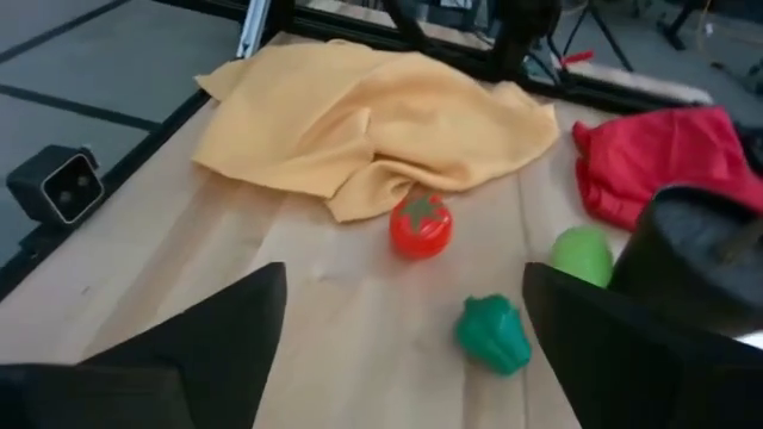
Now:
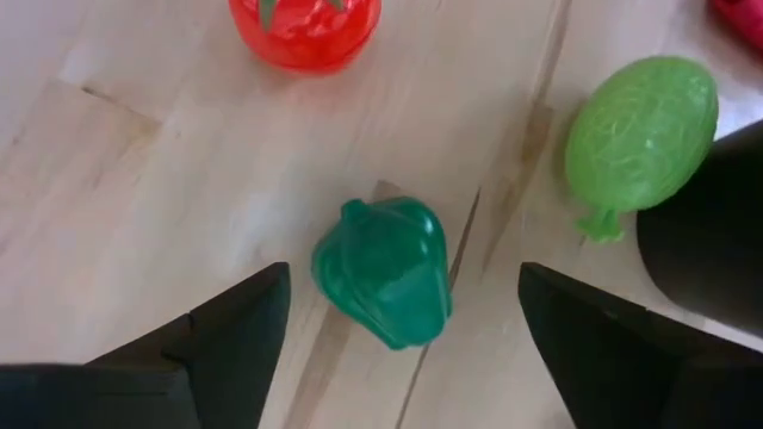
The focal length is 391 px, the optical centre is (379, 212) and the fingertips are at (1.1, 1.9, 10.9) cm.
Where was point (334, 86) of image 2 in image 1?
[432, 265]
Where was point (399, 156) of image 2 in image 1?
[473, 291]
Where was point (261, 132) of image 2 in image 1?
[405, 287]
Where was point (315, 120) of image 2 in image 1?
[428, 280]
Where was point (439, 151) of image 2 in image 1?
[491, 286]
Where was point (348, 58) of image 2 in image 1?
[442, 248]
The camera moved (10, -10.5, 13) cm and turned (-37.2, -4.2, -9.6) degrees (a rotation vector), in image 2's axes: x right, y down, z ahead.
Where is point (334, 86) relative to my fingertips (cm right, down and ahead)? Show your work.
Same point in image 1: (432, 265)
Lens distortion: small
With the camera's turn undone = (432, 265) rotated by (37.2, 4.2, 9.6) degrees = (484, 4)
Parallax in x = 484 − 334 = 150 px
Pixels from centre = 484 − 379 = 105 px
Depth = (focal length × move right − pixels from centre × move ahead) / parallax = (391 × 10 − 105 × 13) / 150 = (3910 − 1365) / 150 = 2545 / 150 = 17.0 cm
Right of the camera = (x − centre x) × depth / focal length = (334 − 379) × 17.0 / 391 = -2.0 cm
Down from the camera = (y − centre y) × depth / focal length = (86 − 212) × 17.0 / 391 = -5.5 cm
From the fingertips = (right, down, depth) − fingertips = (-2.0, -5.5, 17.0) − (1.1, 1.9, 10.9) = (-3.1, -7.4, 6.1) cm
Between the fingers? no
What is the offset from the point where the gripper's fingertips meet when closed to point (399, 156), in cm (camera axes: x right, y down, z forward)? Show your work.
Same point in image 1: (473, 291)
Lens distortion: small
With the camera's turn undone = (473, 291) rotated by (37.2, 4.2, 9.6) degrees = (520, 43)
Parallax in x = 520 − 399 = 121 px
Pixels from centre = 520 − 379 = 141 px
Depth = (focal length × move right − pixels from centre × move ahead) / parallax = (391 × 10 − 141 × 13) / 121 = (3910 − 1833) / 121 = 2077 / 121 = 17.2 cm
Right of the camera = (x − centre x) × depth / focal length = (399 − 379) × 17.2 / 391 = 0.9 cm
Down from the camera = (y − centre y) × depth / focal length = (156 − 212) × 17.2 / 391 = -2.5 cm
From the fingertips = (right, down, depth) − fingertips = (0.9, -2.5, 17.2) − (1.1, 1.9, 10.9) = (-0.2, -4.4, 6.3) cm
Between the fingers? no
